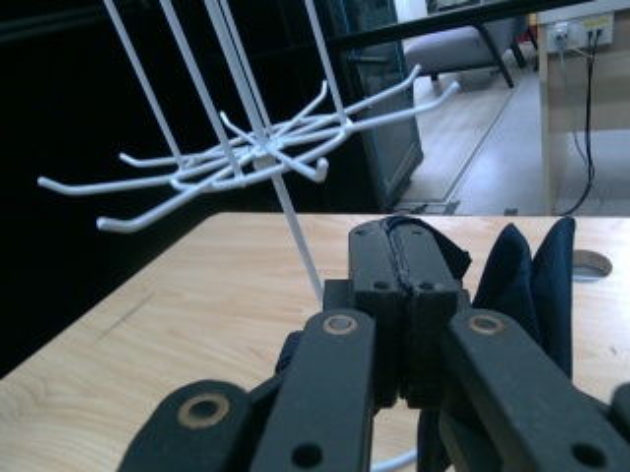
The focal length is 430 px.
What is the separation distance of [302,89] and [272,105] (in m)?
0.13

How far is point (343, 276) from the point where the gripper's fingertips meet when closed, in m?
0.35

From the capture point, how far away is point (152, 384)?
1.356 feet

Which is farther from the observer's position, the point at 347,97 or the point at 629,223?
the point at 347,97

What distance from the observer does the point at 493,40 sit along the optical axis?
9.248 feet

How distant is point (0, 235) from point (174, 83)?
0.65 m

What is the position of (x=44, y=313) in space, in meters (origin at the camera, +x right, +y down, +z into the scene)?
(-0.651, 0.189, 1.089)

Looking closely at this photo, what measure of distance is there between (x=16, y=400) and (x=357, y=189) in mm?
1302

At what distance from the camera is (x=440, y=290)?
0.08 metres

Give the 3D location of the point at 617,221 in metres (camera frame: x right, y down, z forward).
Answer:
(0.301, -0.015, 0.398)

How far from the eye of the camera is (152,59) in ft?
4.29

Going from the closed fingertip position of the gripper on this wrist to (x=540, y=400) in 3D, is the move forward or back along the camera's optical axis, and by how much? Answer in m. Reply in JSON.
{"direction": "back", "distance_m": 0.058}

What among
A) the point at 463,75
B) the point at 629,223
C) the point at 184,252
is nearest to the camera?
the point at 629,223

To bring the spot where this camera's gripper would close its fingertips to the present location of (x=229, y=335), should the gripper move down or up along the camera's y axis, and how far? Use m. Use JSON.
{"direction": "down", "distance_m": 0.092}

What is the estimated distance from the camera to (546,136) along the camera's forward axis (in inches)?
53.12

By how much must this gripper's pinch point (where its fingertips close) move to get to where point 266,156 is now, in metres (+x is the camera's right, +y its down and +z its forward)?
(-0.044, -0.050, 0.117)

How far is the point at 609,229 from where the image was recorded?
1.289ft

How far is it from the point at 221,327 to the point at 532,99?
2697 millimetres

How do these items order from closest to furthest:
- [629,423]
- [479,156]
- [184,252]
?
[629,423], [184,252], [479,156]

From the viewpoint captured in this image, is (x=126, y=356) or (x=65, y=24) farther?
(x=65, y=24)

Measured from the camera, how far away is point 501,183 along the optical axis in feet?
5.84

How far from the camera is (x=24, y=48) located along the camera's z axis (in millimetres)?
1022

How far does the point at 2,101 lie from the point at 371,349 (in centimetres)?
119.6

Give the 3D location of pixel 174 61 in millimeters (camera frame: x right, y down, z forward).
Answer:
(-432, -541, 1365)

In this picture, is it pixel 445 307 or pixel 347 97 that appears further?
pixel 347 97

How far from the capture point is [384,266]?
8.8cm

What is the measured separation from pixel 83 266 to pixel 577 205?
1590 millimetres
